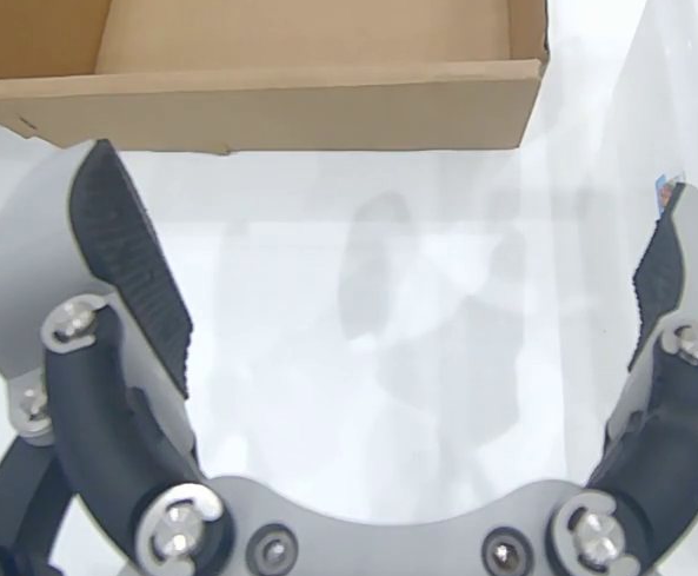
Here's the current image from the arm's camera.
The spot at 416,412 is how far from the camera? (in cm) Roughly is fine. The range from the camera to the spot at 416,412 is 23 cm.
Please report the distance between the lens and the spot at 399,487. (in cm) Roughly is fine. Relative to the camera, the spot at 399,487 sits at a depth of 22 cm.
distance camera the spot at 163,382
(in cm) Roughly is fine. The range from the camera to the spot at 163,382 is 9 cm.
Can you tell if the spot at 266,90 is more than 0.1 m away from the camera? Yes
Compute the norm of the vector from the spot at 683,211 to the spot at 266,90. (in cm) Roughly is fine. A string stretched from the spot at 683,211 to the spot at 266,90 would measure 13 cm.
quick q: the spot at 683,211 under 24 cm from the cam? Yes
